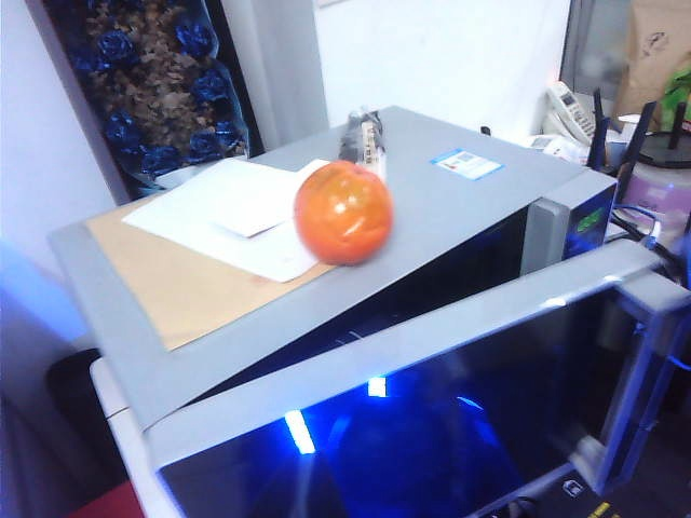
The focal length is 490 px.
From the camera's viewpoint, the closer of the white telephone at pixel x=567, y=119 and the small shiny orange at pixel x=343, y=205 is the small shiny orange.
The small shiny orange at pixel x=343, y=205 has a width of 7.3 centimeters.
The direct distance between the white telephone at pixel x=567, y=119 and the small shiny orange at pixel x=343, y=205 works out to 87.2 centimeters.
